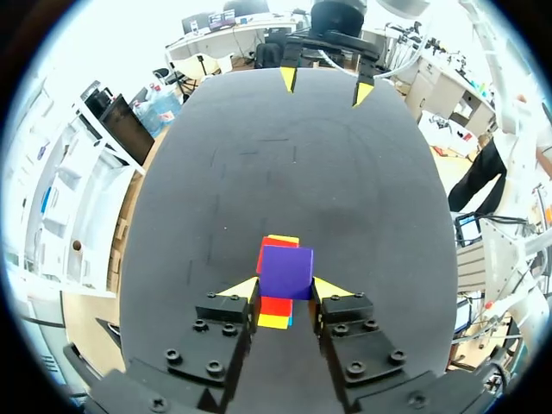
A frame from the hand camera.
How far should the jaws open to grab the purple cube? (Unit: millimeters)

30 millimetres.

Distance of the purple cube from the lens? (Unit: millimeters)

100 millimetres.

